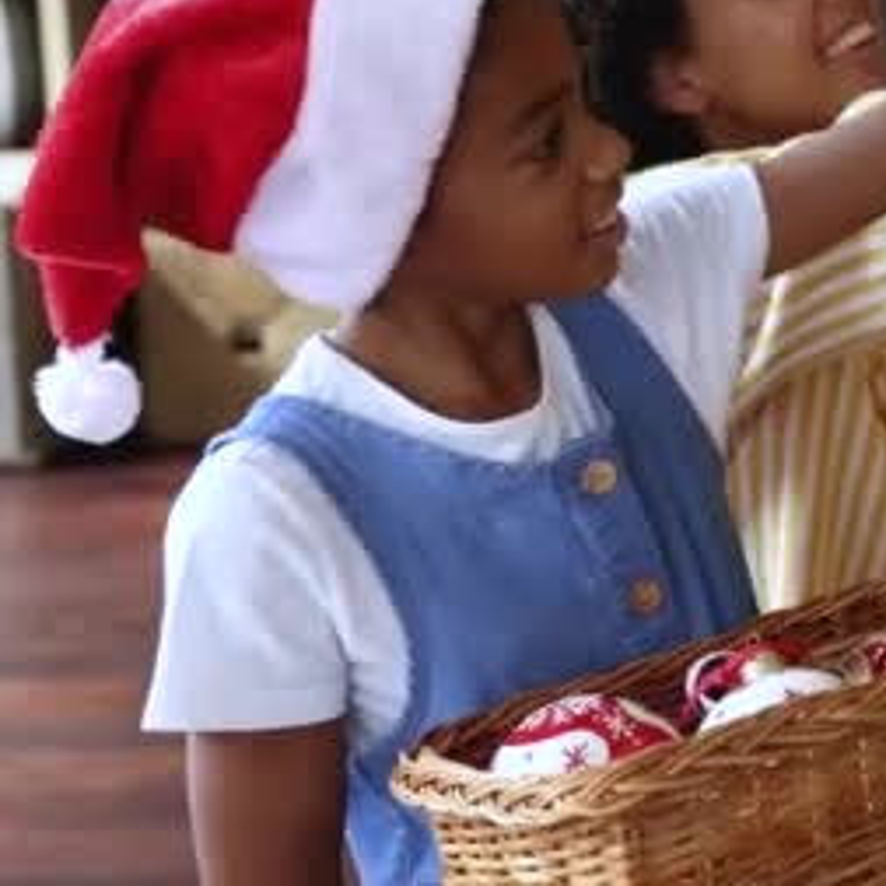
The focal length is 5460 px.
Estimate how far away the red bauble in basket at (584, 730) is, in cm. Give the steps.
Endpoints: (488, 769), (676, 725)
Physical size ≈ 7.8 cm
Size in pixels = √((676 − 488)² + (769 − 725)²) = 193 px
Depth = focal length × physical size ÷ size in pixels = 5460 × 7.8 ÷ 193 = 220.7 cm
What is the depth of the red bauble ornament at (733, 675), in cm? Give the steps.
Endpoints: (682, 722), (791, 651)
Physical size ≈ 5.4 cm
Size in pixels = √((791 − 682)² + (722 − 651)²) = 130 px
Depth = focal length × physical size ÷ size in pixels = 5460 × 5.4 ÷ 130 = 226.8 cm
